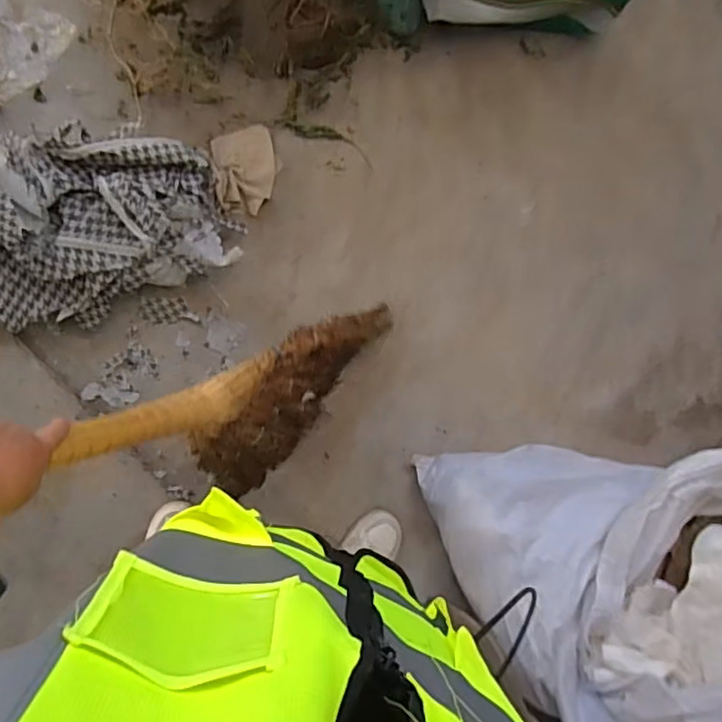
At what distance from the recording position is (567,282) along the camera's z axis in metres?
1.409

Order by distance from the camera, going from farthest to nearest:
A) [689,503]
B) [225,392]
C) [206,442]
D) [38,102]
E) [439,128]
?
[439,128]
[38,102]
[689,503]
[206,442]
[225,392]

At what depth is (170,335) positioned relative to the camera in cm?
121.2

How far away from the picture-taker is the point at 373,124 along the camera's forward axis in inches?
53.72

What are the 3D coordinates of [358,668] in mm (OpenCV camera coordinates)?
(-3, 127, 244)

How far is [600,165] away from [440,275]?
463 mm

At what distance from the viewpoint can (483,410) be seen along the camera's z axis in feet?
4.373

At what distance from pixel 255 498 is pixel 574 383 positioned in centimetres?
75.4

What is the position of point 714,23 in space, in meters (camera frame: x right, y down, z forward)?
(0.837, -0.811, 1.585)

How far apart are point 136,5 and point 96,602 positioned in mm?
1305

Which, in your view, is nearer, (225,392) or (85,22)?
(225,392)

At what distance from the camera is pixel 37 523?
1083 millimetres

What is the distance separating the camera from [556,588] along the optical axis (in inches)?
43.92

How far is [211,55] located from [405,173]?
0.494 metres

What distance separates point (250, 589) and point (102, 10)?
1.334 meters

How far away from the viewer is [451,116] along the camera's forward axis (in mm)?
1413

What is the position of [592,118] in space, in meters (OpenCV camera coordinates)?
(0.528, -0.565, 1.492)

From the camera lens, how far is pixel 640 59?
1.535 m

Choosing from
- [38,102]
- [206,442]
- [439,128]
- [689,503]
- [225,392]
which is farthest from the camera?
[439,128]

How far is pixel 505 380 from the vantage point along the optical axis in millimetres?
1350

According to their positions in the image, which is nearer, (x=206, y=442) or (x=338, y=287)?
(x=206, y=442)

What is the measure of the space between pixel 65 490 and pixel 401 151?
1.024 meters

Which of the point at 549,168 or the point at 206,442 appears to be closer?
the point at 206,442
